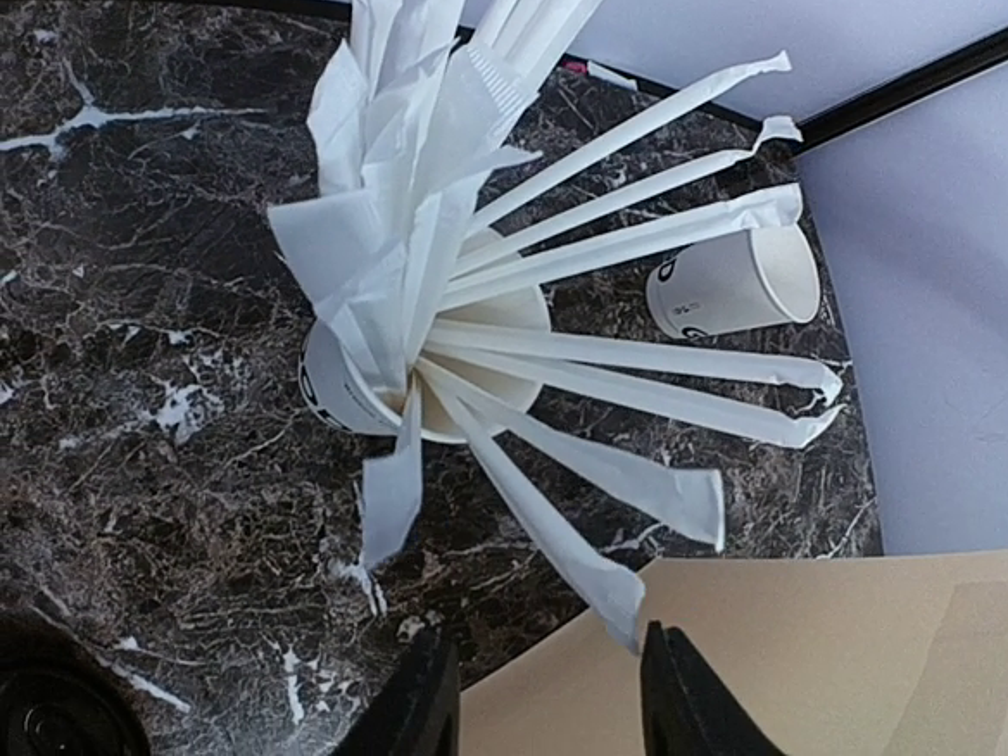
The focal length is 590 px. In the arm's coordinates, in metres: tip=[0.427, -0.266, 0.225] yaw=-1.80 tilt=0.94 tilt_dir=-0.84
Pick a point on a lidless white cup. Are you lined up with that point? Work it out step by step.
Lidless white cup: pixel (746, 280)
Spot straight below the gripper: (278, 568)
Gap right in the picture ≈ 0.248 m
Gap up in the picture ≈ 0.174 m
Picture right, in the arm's axes = (cos(yaw), sin(yaw)) = (cos(-1.80), sin(-1.80)) = (-0.227, -0.974)
Picture up, in the arm's axes = (-sin(yaw), cos(yaw)) = (0.974, -0.227)
Move = gap right * picture right + gap up * picture up = 0.248 * (-0.227, -0.974) + 0.174 * (0.974, -0.227) = (0.113, -0.281) m
Goal = tip + move = (0.427, -0.266) + (0.113, -0.281) = (0.540, -0.547) m
Length of the move = sqrt(0.113^2 + (-0.281)^2) = 0.303 m
Lined up (within 0.02 m)? 0.303 >= 0.02, so no
